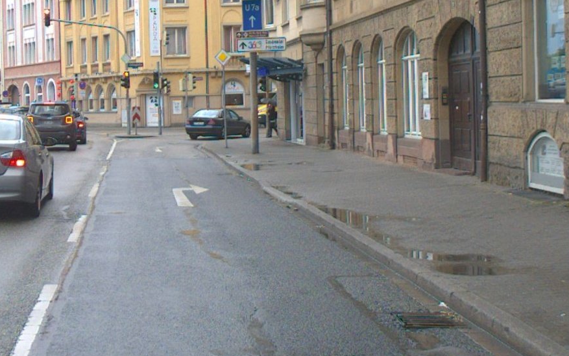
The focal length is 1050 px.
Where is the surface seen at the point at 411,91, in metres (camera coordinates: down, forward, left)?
(-1.89, 24.22, -2.88)

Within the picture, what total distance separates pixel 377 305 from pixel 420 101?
15.2 meters

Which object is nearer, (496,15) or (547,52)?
(547,52)

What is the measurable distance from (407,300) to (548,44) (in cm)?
884

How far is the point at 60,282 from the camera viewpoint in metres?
9.15

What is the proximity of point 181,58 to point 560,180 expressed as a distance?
5748 centimetres

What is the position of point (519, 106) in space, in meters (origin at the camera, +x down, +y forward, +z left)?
(-1.08, 16.81, -3.65)

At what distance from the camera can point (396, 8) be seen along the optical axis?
24131mm

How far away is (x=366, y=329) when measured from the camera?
756 cm

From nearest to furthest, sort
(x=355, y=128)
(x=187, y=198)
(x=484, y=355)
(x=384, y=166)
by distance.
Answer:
(x=484, y=355) < (x=187, y=198) < (x=384, y=166) < (x=355, y=128)

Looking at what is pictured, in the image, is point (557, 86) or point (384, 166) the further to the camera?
point (384, 166)

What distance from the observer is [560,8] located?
16054 millimetres

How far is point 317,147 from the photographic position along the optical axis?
33023mm

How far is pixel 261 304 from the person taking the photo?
8.29 meters

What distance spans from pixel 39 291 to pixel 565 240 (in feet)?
18.2

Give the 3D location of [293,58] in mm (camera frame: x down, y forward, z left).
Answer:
(-3870, 35845, -306)

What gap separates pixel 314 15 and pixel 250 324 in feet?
85.6

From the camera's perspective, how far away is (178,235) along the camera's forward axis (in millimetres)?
12588

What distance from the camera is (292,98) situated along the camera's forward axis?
41401 millimetres

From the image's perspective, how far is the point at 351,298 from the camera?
903 centimetres

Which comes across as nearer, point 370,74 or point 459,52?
point 459,52

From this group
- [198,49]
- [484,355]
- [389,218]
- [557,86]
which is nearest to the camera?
[484,355]

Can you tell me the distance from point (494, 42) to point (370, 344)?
11445mm
